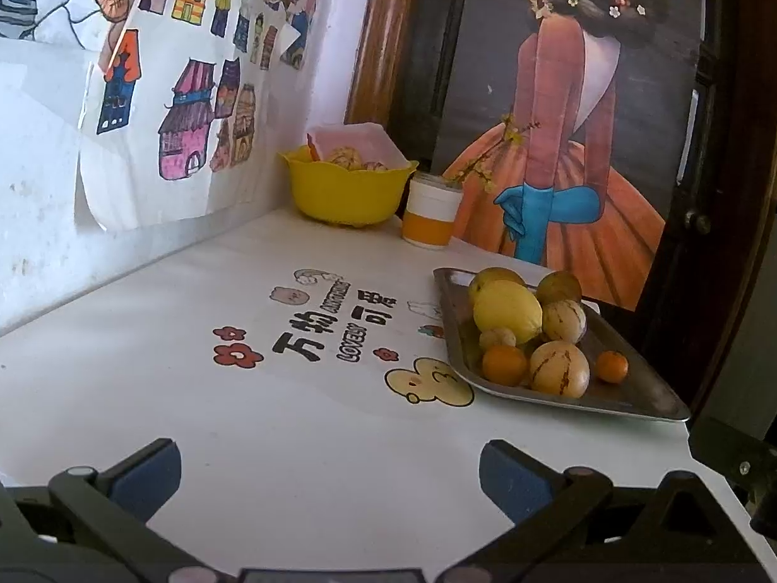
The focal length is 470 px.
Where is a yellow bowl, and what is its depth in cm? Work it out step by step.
Location: (327, 192)
Edge pixels: (291, 180), (401, 196)
Apparent size = sqrt((401 - 291)**2 + (196 - 180)**2) = 111 px
Physical size ~ 16.5 cm
Distance = focal length * physical size / apparent size = 470 * 16.5 / 111 = 69.9 cm
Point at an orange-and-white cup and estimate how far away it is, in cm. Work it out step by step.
Location: (433, 203)
Edge pixels: (406, 206), (455, 216)
Apparent size = sqrt((455 - 406)**2 + (216 - 206)**2) = 50 px
Physical size ~ 7.5 cm
Distance = focal length * physical size / apparent size = 470 * 7.5 / 50 = 70.5 cm
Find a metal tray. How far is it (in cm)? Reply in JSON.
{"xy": [643, 394], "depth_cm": 33.3}
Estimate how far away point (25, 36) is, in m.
0.18
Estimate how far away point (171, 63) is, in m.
0.32
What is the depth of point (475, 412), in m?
0.27
